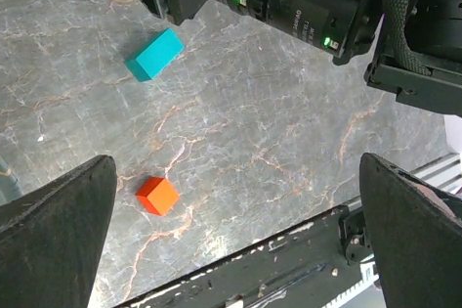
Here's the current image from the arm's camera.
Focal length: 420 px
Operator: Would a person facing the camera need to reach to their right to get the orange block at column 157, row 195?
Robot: Yes.
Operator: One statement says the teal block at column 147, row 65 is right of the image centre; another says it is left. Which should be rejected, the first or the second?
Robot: The first.
